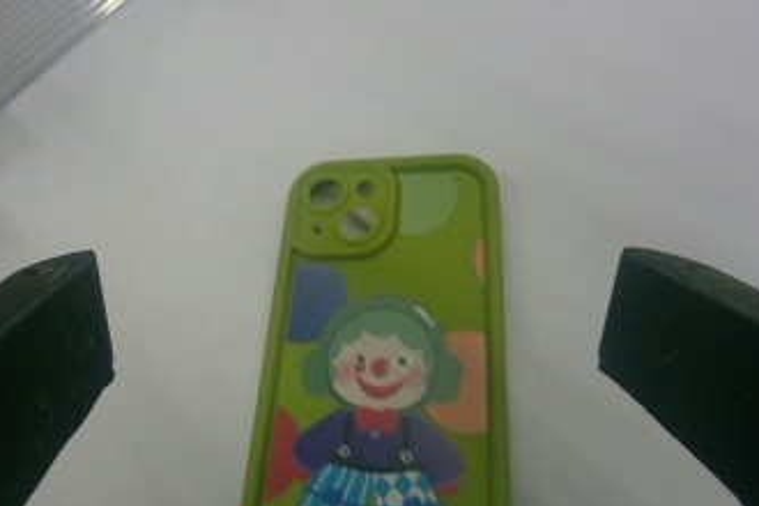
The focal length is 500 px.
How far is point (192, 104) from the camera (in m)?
0.240
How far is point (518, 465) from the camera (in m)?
0.144
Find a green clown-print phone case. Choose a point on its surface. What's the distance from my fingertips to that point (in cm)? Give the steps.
Where the fingertips would meet: at (358, 304), depth ≈ 11.2 cm
Green clown-print phone case: at (378, 477), depth ≈ 14.2 cm
Ahead = object depth - fingertip depth = 14.2 - 11.2 = 3.0 cm
Right of the fingertips ≈ 0.8 cm
Down from the fingertips ≈ 5.1 cm
Total distance = sqrt(ahead^2 + right^2 + down^2) = sqrt(3.0^2 + 0.8^2 + 5.1^2) = 6.0 cm
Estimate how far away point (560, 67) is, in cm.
19.7
